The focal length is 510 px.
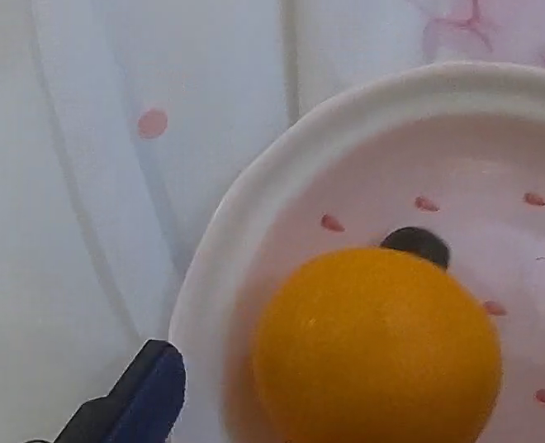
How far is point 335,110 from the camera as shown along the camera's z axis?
5.82 inches

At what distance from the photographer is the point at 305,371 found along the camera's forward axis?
10.7 centimetres

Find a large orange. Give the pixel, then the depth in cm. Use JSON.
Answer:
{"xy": [376, 364], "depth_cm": 10.3}

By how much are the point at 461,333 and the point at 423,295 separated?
1.4cm

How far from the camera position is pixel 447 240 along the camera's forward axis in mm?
160

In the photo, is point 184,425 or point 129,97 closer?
point 184,425

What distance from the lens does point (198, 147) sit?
16.3 centimetres

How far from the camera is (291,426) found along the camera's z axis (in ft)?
0.383

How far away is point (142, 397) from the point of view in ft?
0.313

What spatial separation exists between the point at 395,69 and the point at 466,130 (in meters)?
0.034

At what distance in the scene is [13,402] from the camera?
0.458ft

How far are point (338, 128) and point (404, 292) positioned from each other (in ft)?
0.202

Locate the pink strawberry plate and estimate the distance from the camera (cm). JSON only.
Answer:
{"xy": [531, 94], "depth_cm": 14.7}

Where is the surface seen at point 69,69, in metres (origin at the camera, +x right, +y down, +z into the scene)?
(-0.073, -0.052, 0.163)

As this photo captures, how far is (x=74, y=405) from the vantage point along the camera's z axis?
0.466 feet

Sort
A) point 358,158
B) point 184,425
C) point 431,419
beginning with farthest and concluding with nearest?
point 358,158 > point 184,425 > point 431,419

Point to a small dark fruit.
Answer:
(416, 245)

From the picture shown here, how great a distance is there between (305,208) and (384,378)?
0.210 ft

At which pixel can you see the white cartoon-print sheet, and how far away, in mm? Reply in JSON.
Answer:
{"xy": [118, 10], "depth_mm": 170}

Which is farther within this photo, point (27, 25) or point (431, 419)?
point (27, 25)

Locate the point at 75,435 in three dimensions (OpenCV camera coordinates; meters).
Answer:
(-0.036, 0.037, 0.080)
